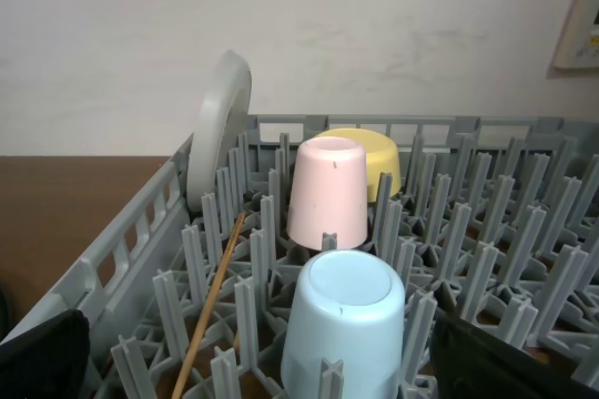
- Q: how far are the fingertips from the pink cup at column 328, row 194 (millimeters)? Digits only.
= 213
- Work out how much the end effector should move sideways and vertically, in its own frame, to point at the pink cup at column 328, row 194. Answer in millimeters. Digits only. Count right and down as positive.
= [57, 48]
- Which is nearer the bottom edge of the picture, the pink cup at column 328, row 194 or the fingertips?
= the fingertips
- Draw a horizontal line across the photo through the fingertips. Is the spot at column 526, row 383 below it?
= yes
